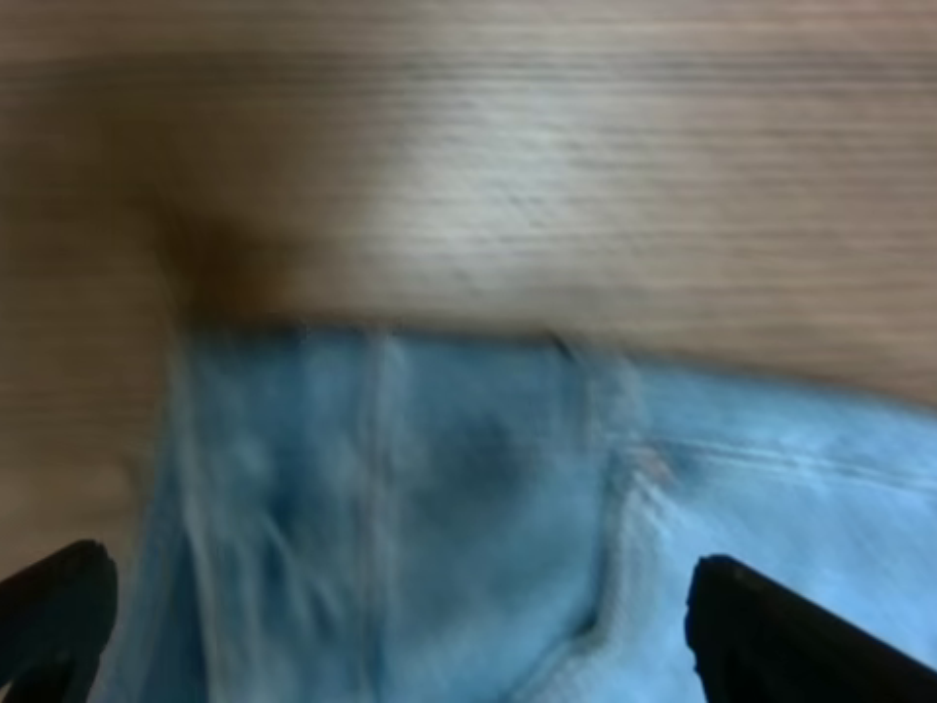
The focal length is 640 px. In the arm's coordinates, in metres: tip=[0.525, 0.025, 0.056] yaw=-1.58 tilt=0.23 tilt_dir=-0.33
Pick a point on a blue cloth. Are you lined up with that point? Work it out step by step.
Blue cloth: pixel (446, 500)
Going straight down, the gripper lands at: (384, 431)
Gap right in the image ≈ 0.015 m
Gap up in the image ≈ -0.019 m
Image right, in the arm's axes = (cos(yaw), sin(yaw)) = (cos(-1.58), sin(-1.58)) = (-0.009, -1.000)
Image up, in the arm's axes = (-sin(yaw), cos(yaw)) = (1.000, -0.009)
Move = gap right * image right + gap up * image up = 0.015 * (-0.009, -1.000) + (-0.019) * (1.000, -0.009) = (-0.019, -0.015) m
Goal = tip + move = (0.525, 0.025) + (-0.019, -0.015) = (0.506, 0.010) m
Length of the move = sqrt((-0.019)^2 + (-0.015)^2) = 0.024 m
Lined up (within 0.02 m)? 0.024 >= 0.02, so no
